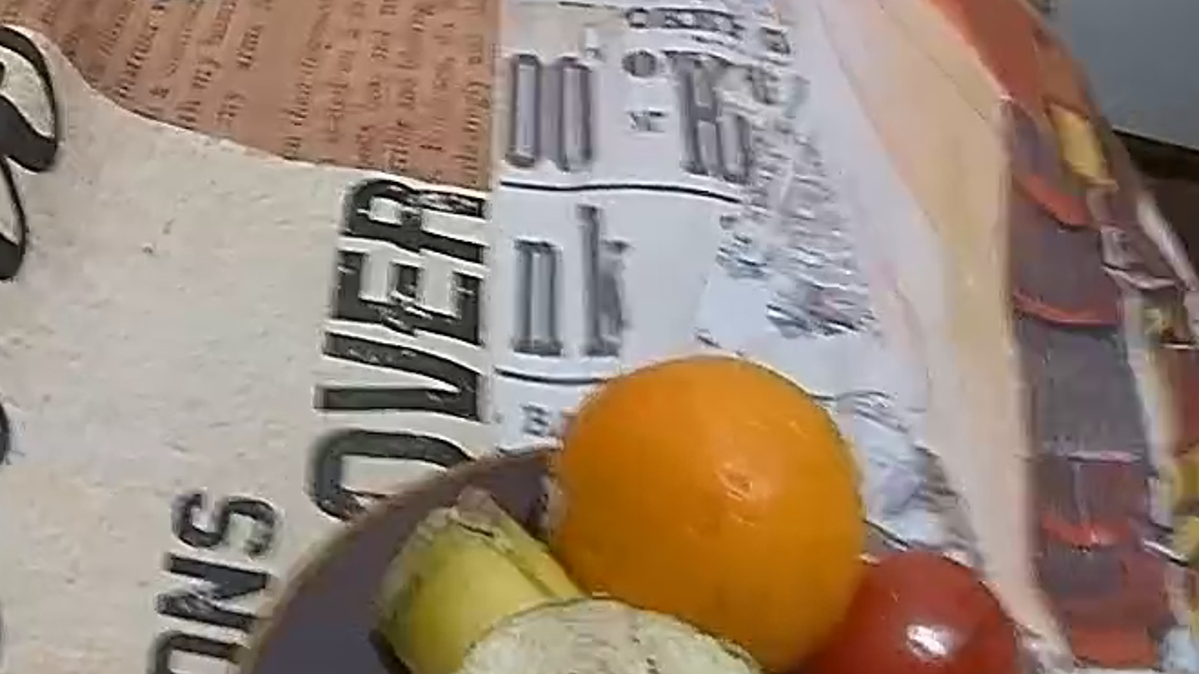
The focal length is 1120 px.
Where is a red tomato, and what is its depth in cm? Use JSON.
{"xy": [923, 644], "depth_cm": 21.8}
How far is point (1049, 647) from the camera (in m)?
0.282
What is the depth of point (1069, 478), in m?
0.328
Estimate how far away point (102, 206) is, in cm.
26.4
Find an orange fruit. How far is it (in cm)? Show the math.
Pixel: (702, 504)
Opposite edges: (568, 431), (861, 560)
Size in pixels = sqrt((861 - 568)^2 + (560 - 431)^2) = 320 px
Physical size ≈ 6.1 cm
Distance from the camera = focal length * physical size / size in pixels = 1120 * 6.1 / 320 = 21.4 cm
